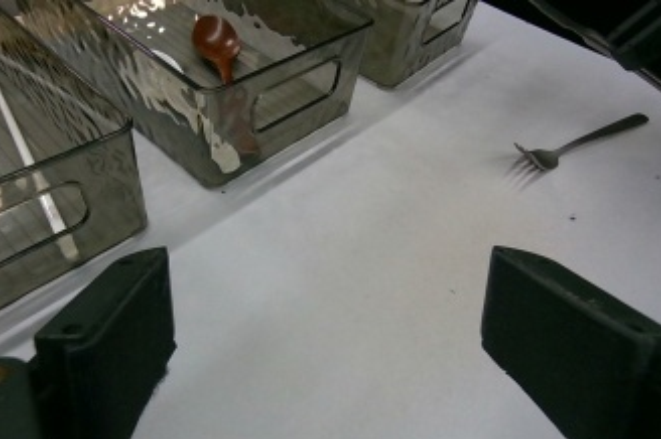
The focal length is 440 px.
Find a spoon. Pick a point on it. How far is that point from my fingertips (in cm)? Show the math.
Where the fingertips would meet: pixel (331, 271), depth ≈ 11.4 cm
Spoon: pixel (214, 39), depth ≈ 36.8 cm
Ahead = object depth - fingertip depth = 36.8 - 11.4 = 25.4 cm
Right of the fingertips ≈ -7.7 cm
Down from the fingertips ≈ -17.9 cm
Distance = √(ahead² + right² + down²) = √(25.4² + (-7.7)² + (-17.9)²) = 32.0 cm
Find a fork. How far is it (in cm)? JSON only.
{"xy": [541, 158], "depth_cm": 35.1}
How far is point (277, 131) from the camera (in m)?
0.301
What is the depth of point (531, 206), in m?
0.319
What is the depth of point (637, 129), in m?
0.401
